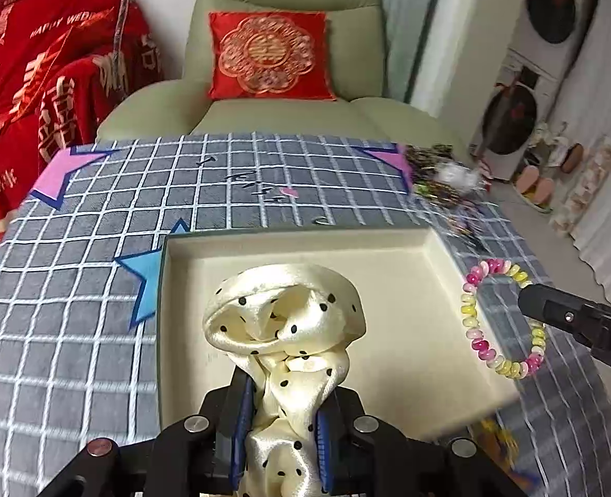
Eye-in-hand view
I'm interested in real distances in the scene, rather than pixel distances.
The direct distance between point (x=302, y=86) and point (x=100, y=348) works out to 97 cm.
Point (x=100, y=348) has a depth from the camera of 22 cm.
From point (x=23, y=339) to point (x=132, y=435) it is 15 cm.
